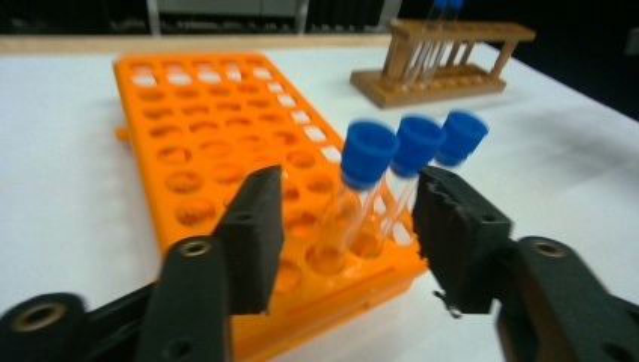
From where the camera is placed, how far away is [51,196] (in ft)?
0.666

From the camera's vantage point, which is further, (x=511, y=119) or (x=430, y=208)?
(x=511, y=119)

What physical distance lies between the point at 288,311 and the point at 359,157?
0.069m

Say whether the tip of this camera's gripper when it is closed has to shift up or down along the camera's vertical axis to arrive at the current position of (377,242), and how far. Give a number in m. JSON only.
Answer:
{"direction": "down", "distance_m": 0.022}

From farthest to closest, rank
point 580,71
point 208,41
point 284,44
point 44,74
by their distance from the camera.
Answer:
point 580,71 → point 284,44 → point 208,41 → point 44,74

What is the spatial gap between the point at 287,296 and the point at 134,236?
11.6 centimetres

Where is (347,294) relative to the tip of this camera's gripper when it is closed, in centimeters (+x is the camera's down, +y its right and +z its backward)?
(4.0, 0.2, -2.5)

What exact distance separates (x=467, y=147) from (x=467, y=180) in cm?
19.9

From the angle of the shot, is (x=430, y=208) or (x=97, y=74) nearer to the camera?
(x=430, y=208)

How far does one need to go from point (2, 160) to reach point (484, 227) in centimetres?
28.8

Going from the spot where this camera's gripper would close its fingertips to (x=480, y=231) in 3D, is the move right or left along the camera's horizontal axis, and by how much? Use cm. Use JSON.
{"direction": "right", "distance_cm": 2.5}

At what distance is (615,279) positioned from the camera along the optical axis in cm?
24.3

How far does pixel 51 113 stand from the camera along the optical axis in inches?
10.22

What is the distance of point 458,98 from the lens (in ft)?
1.425

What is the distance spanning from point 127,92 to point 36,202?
0.285ft

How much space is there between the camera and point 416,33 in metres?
0.322

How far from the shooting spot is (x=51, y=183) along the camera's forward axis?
0.211 metres

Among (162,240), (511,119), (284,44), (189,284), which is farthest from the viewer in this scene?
(284,44)

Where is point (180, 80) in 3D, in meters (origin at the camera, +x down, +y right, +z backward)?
(-0.076, -0.105, -0.245)

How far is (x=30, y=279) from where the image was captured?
16.5 centimetres

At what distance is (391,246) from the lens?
0.526 ft

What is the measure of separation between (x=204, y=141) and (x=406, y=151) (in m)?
0.136

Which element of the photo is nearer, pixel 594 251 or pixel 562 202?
pixel 594 251

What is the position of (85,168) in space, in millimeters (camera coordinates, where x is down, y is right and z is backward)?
(-10, -163, -226)

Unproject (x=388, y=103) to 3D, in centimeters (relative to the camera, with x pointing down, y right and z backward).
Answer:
(-8.8, 7.7, -36.7)

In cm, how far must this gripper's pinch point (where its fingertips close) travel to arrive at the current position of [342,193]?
0.5

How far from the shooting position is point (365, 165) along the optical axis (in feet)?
0.328
